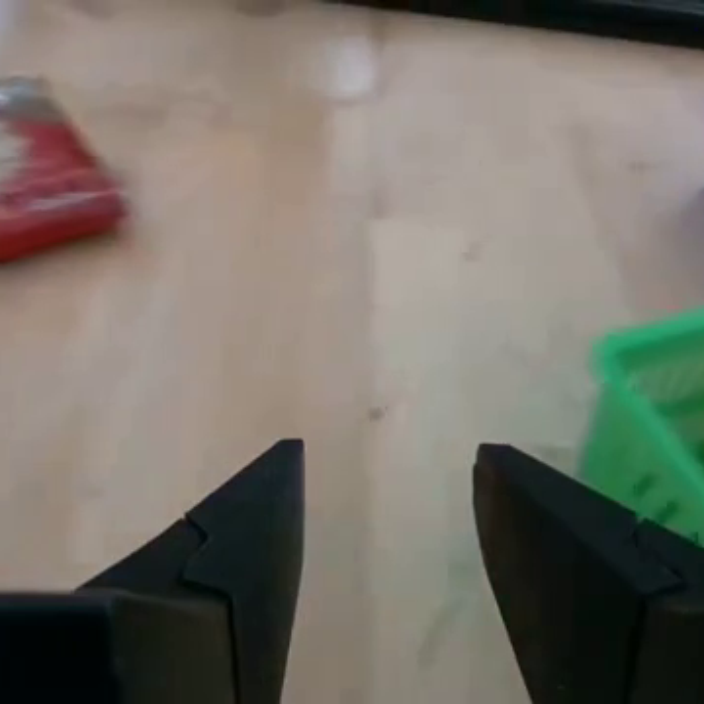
Operator: The green basket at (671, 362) — how far ahead of the fingertips along the approach axis in inches?
Robot: 1.6
Operator: Work out how much the end effector should move sideways and vertically to point at the green basket. Answer in inches. Use signs: + is right and up.
Robot: (2.7, 0.1)
